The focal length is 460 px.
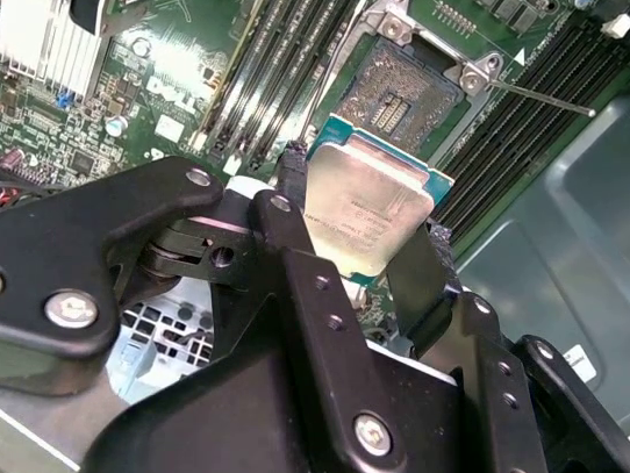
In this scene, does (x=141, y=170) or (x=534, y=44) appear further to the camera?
(x=534, y=44)

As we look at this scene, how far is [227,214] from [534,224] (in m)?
0.192

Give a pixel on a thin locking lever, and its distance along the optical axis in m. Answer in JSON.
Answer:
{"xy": [543, 98], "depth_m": 0.227}

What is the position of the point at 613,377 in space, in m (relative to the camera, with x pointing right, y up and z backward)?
(0.109, -0.051, -0.164)

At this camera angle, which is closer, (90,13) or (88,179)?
(90,13)

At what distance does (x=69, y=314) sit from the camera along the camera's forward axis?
0.199 ft

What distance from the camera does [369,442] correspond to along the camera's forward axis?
60mm

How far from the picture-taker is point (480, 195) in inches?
10.22

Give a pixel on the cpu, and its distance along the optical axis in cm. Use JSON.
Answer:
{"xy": [364, 217], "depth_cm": 14.9}

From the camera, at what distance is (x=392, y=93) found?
22.9 cm

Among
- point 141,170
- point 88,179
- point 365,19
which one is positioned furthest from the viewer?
point 88,179

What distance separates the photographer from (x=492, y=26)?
21.2 centimetres

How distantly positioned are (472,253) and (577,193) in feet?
0.225

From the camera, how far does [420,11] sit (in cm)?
21.0

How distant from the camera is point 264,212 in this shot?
10.4cm

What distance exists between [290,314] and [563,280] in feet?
0.571

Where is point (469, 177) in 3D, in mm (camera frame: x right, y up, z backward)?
(84, 32, -252)

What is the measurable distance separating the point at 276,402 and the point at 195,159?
21.2cm

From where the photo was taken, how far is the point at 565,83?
222 millimetres
